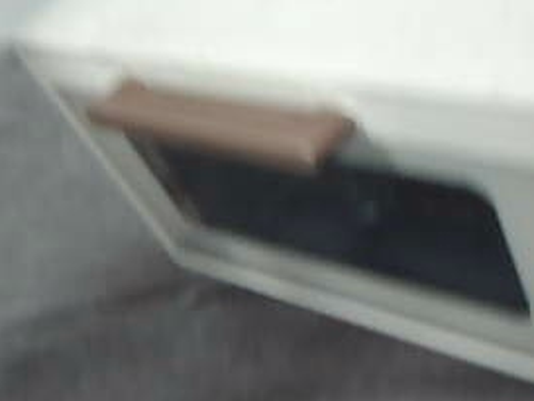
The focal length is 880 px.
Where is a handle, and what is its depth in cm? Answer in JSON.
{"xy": [295, 140], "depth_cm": 32.2}
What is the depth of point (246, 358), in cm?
52.2
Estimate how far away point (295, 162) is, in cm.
32.3
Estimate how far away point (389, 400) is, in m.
0.47
